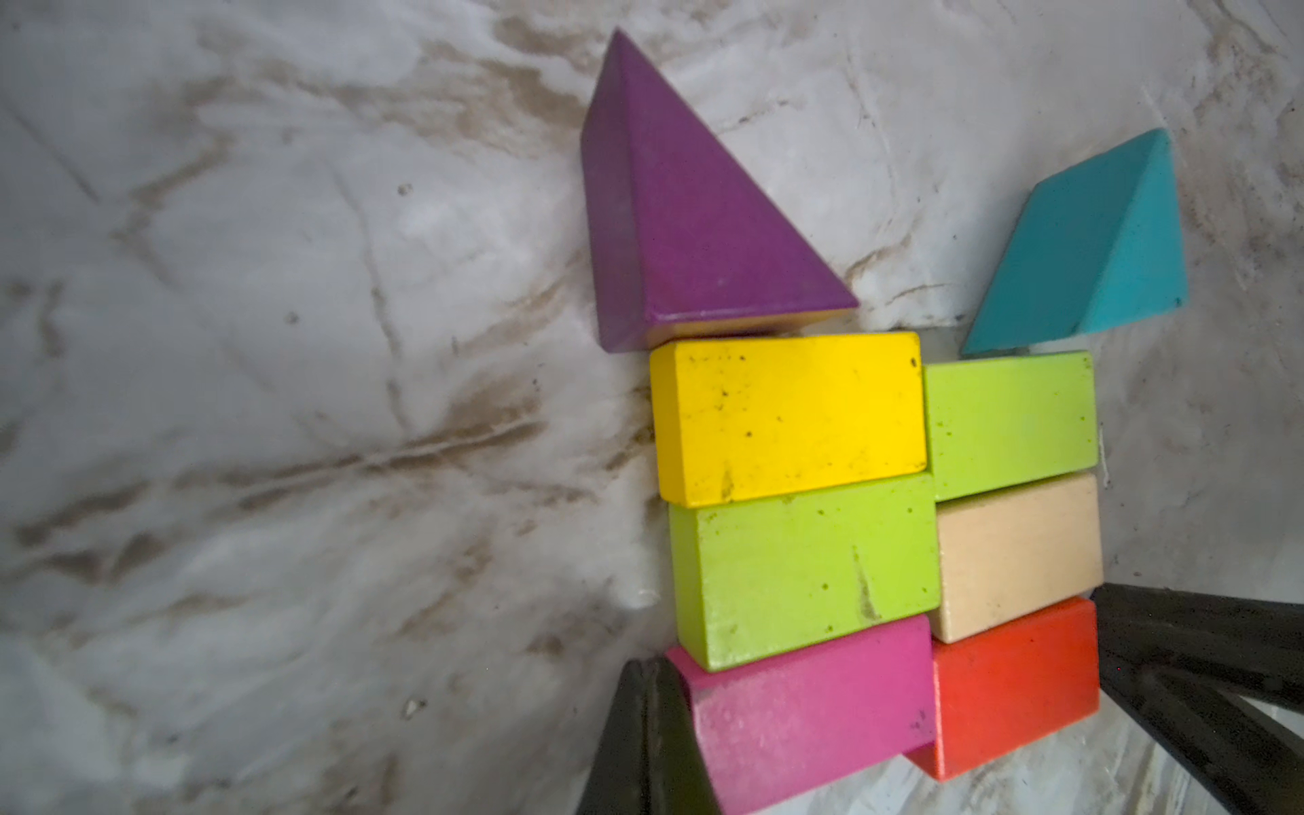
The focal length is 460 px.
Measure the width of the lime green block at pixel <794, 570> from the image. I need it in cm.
2.9 cm
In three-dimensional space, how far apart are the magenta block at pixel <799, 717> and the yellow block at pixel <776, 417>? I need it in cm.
5.7 cm
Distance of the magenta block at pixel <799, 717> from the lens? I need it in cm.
9.3 cm
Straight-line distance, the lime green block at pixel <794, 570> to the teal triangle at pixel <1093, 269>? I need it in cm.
9.6 cm
